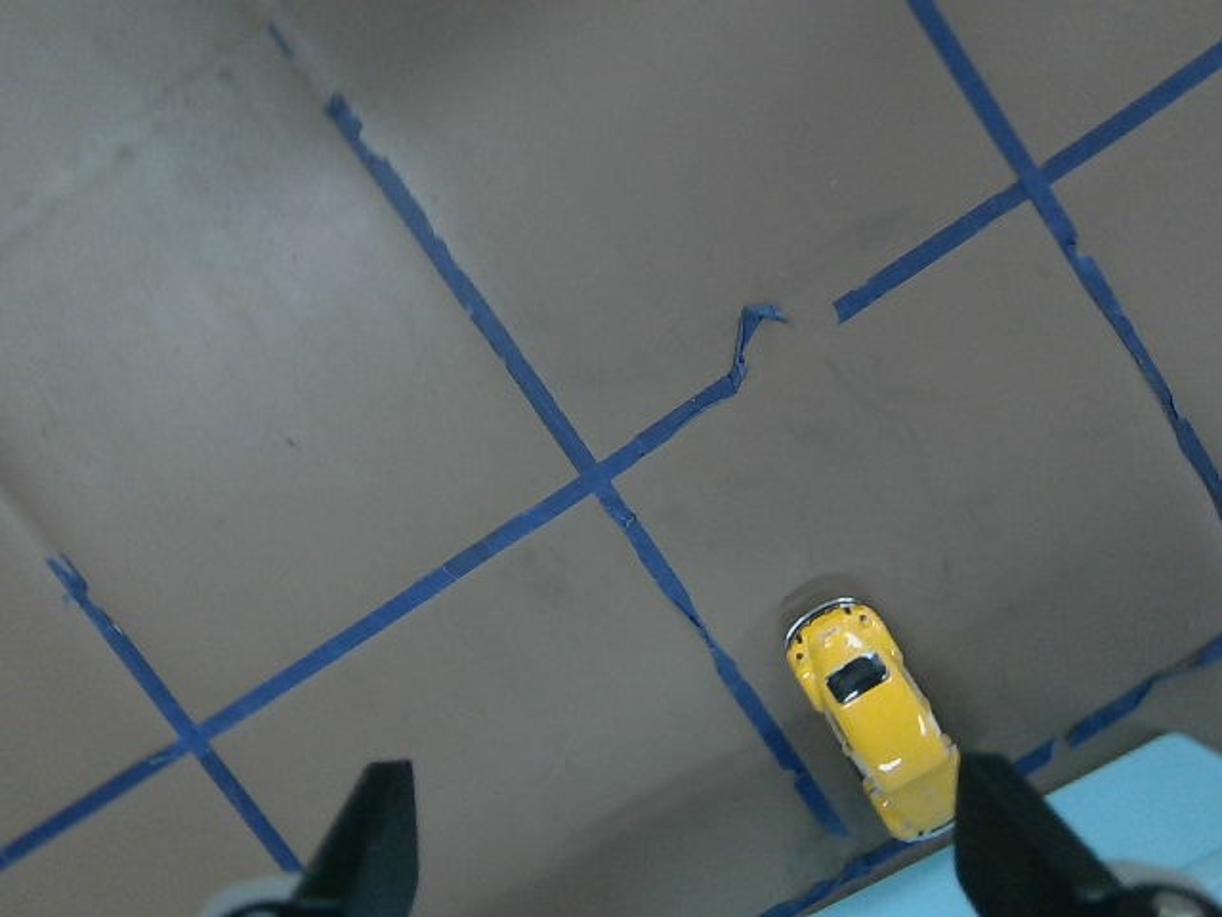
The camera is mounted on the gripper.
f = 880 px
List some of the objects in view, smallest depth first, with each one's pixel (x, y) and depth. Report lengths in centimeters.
- yellow toy car: [841, 652]; 40.2 cm
- blue tape: [1121, 707]; 43.0 cm
- blue tape: [1030, 763]; 43.6 cm
- blue tape: [865, 864]; 44.5 cm
- blue tape: [142, 770]; 44.6 cm

